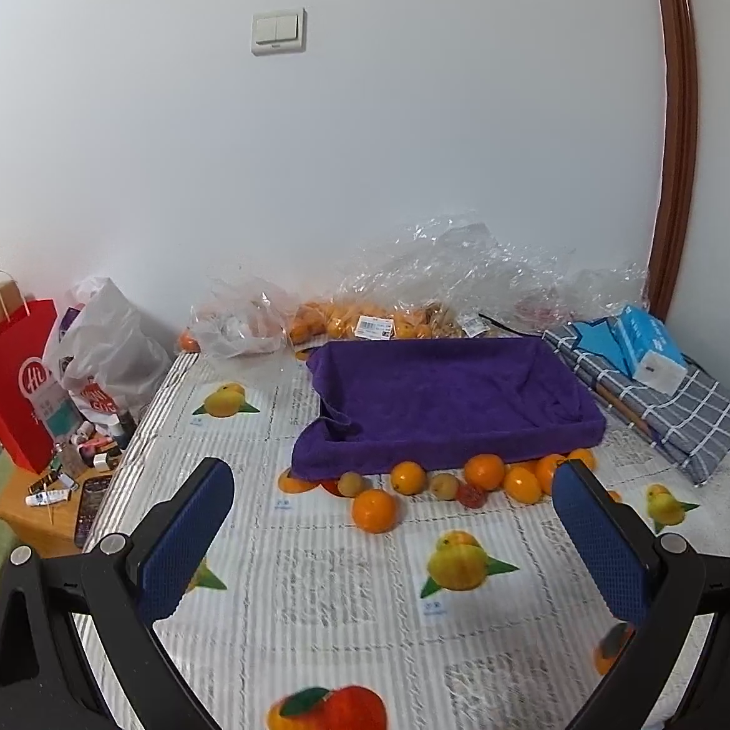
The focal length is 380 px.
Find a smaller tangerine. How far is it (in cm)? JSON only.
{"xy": [374, 508], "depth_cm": 31.1}
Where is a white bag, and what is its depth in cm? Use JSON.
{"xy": [103, 356], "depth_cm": 49.7}
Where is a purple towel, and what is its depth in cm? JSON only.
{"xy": [443, 402], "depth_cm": 47.9}
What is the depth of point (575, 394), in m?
0.459
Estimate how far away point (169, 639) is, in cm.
19.8
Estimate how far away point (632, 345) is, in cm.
51.6
